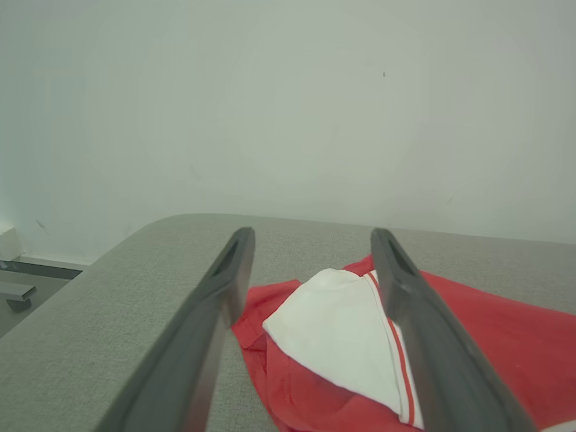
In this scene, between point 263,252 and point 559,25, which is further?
point 559,25

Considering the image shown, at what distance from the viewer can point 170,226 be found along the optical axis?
49.4 cm

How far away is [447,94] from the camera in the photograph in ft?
1.74

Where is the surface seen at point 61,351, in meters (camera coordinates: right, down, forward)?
(-0.200, 0.120, 0.262)

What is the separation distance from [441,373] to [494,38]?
64.2cm

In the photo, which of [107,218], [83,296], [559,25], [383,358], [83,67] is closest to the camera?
[383,358]

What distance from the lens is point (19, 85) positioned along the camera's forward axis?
649mm

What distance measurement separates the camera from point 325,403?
0.653ft

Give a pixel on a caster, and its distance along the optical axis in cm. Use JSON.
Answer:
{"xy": [18, 305], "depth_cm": 73.3}

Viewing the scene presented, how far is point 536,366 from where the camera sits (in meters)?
0.20

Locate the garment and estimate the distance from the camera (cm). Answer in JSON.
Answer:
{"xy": [517, 354], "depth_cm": 21.5}

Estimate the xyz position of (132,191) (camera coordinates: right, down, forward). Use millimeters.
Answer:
(-375, -59, 717)

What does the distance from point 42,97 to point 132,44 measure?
265 mm

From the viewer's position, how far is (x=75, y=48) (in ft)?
1.96

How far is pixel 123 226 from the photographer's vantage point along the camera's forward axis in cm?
76.3

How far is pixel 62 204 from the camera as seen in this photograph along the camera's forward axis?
0.76m

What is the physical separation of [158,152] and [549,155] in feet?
2.71

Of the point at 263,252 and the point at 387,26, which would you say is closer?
the point at 263,252

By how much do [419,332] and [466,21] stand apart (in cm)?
61.9
